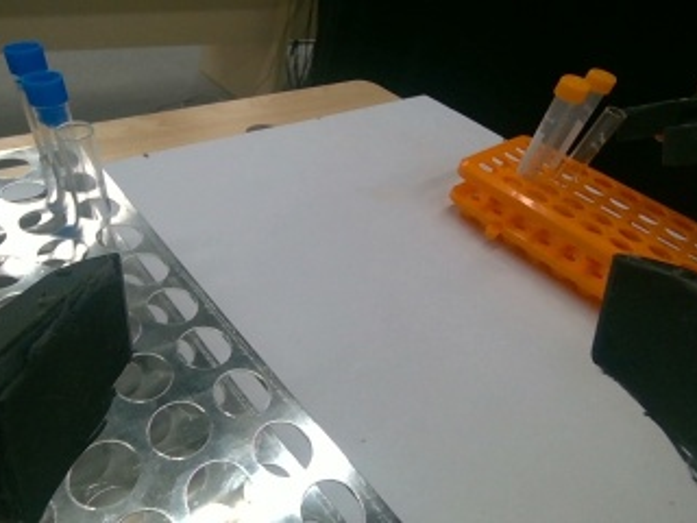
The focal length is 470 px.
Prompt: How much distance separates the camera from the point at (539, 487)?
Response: 245 mm

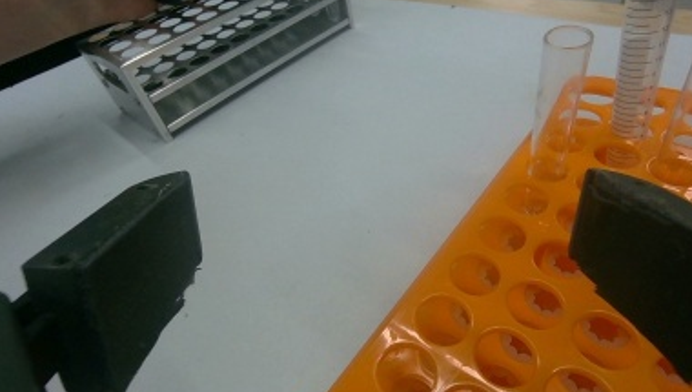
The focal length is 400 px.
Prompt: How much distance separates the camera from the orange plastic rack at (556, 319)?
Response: 131 mm

